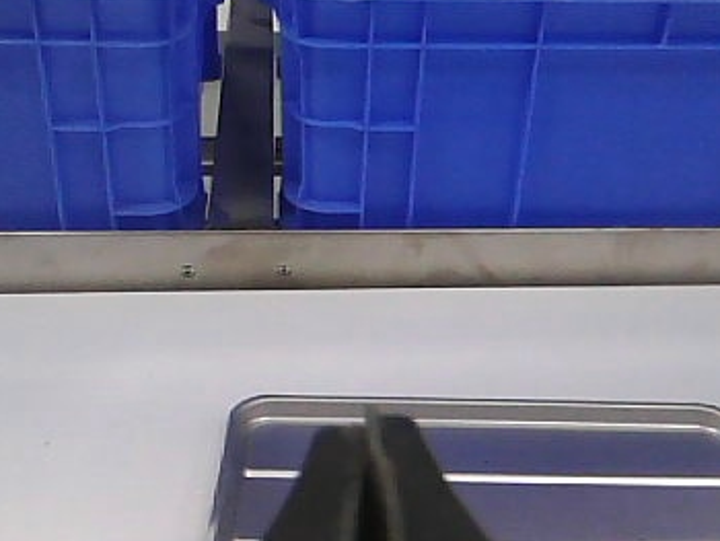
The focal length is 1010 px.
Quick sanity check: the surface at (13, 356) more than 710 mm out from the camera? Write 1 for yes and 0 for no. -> 0
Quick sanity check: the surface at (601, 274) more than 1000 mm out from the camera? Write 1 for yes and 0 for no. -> 0
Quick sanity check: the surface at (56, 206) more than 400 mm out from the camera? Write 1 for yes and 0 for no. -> 1
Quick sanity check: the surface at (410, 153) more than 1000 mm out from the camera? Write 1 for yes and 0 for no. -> 0
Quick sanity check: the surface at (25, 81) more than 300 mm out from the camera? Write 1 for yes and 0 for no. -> 1
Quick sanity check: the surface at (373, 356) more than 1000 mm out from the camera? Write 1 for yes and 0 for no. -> 0
